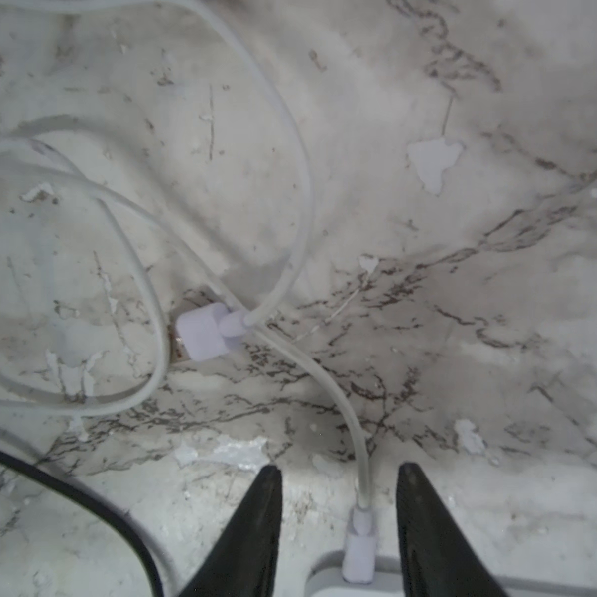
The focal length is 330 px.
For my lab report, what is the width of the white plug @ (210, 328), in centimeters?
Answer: About 2.1 centimeters across.
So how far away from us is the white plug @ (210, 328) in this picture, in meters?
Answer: Roughly 0.104 meters from the viewpoint.
